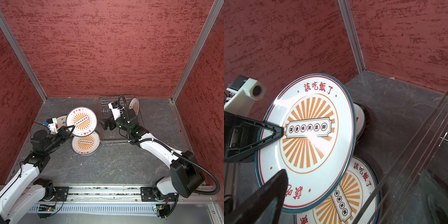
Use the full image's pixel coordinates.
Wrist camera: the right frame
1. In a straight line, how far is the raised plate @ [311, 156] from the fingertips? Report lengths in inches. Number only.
4.3
